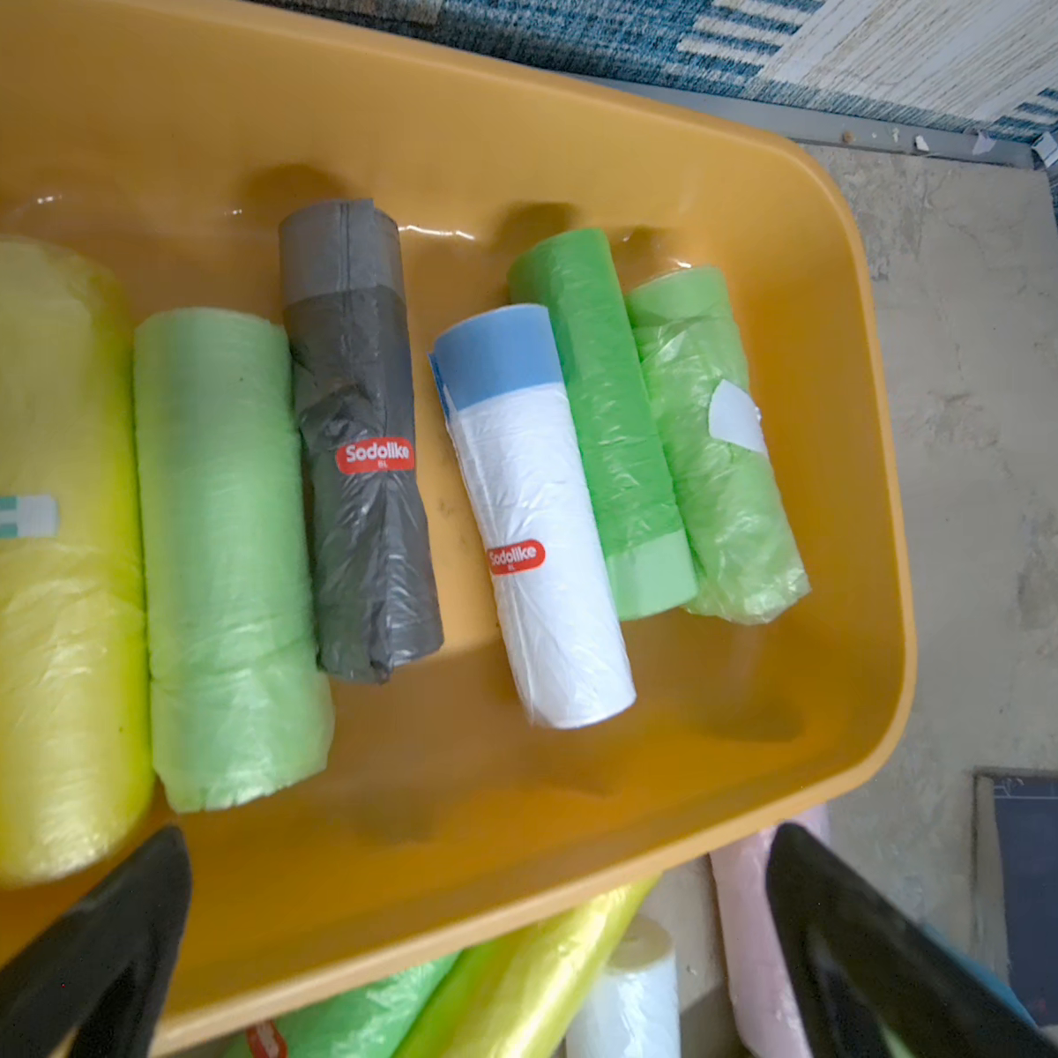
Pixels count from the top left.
[request] Would a left-to-right scan of this photo reach the green roll located at column 242, row 707 before the pink roll located at column 759, row 982?
[reply] yes
[request] A rangefinder aimed at the yellow roll located at column 18, row 314 accidentally measured the pink roll located at column 759, row 982 instead. Is the resulting reading for the yellow roll located at column 18, row 314 too low or too high?
[reply] too high
[request] From the camera's view, which of the two is not the rightmost: the pink roll located at column 759, row 982 or the grey roll located at column 342, row 262?
[reply] the grey roll
[request] If the photo is rotated 180 degrees, on which side of the yellow roll located at column 18, row 314 does the grey roll located at column 342, row 262 appear, left or right?
[reply] left
[request] Dragging both straight at the camera, does the pink roll located at column 759, row 982 reach it before the yellow roll located at column 18, row 314?
[reply] no
[request] Which direction, left or right, would the yellow roll located at column 18, row 314 need to go to end up on the other side of the green roll located at column 242, row 707 as seen by the camera?
[reply] right
